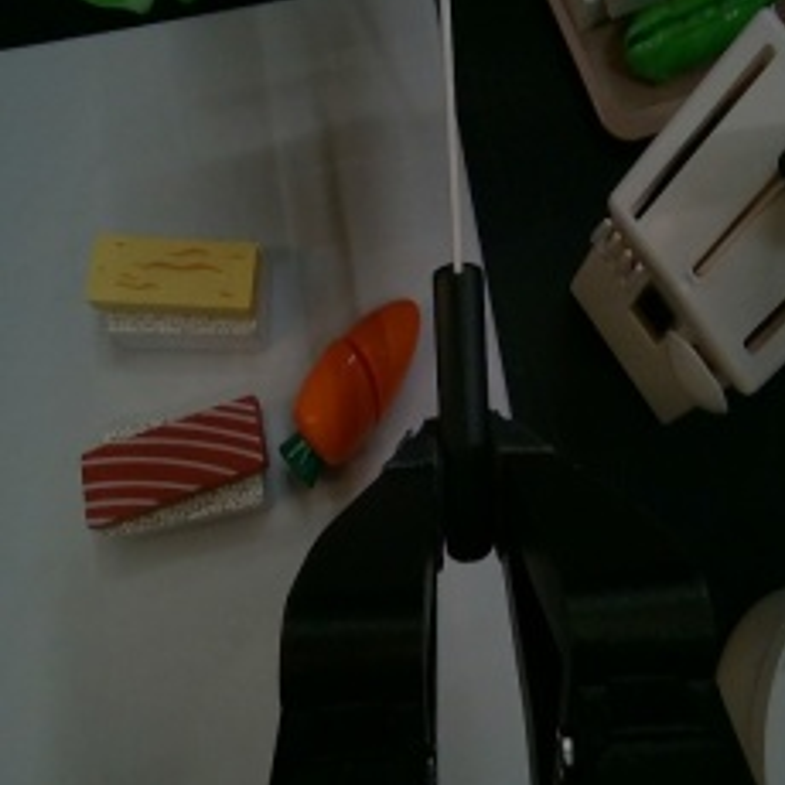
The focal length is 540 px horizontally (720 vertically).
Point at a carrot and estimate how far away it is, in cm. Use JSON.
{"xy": [360, 373], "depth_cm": 25.3}
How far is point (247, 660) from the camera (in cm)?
25.2
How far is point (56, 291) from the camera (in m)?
0.29
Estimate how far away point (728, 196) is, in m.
0.18
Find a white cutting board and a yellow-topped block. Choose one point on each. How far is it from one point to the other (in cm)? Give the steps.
White cutting board: at (138, 674), depth ≈ 24.8 cm
Yellow-topped block: at (155, 274), depth ≈ 26.2 cm
Offset in the image plane ≈ 14.2 cm
Depth offset = 26.2 - 24.8 = 1.4 cm
Distance = √(offset in the image plane² + depth offset²) = √(14.2² + 1.4²) = 14.3 cm
